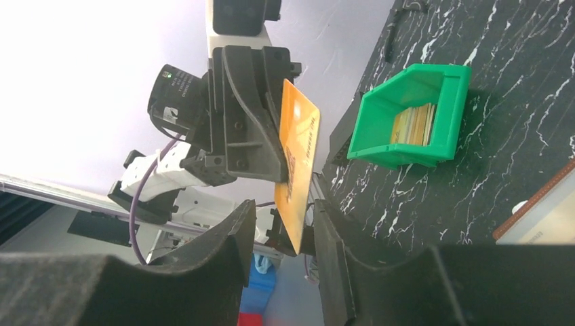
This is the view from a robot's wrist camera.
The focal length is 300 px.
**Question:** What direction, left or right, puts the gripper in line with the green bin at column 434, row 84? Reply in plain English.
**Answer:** It's right for the green bin at column 434, row 84.

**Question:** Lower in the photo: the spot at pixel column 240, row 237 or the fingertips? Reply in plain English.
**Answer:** In the photo, the spot at pixel column 240, row 237 appears lower than the fingertips.

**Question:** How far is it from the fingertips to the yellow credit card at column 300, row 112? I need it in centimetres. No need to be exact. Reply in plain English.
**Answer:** It's 5 cm.

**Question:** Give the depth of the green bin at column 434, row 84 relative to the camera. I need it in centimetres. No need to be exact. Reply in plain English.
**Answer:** The camera is 40 cm from the green bin at column 434, row 84.

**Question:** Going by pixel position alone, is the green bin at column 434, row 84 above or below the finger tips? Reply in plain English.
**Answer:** In the frame, the green bin at column 434, row 84 is above the finger tips.

